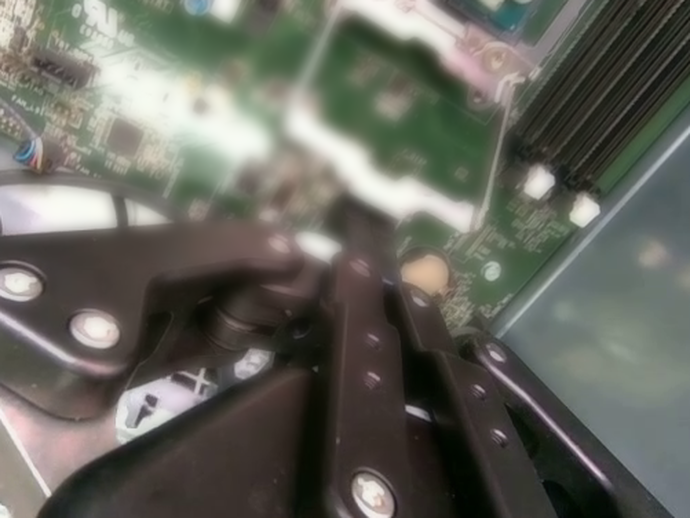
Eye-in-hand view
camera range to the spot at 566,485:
0.102 m
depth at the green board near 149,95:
0.184 m
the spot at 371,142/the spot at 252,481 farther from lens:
the spot at 371,142
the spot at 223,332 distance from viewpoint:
0.110 m
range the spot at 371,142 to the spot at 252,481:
0.149 m
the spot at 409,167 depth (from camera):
0.200 m
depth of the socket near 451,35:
0.173 m
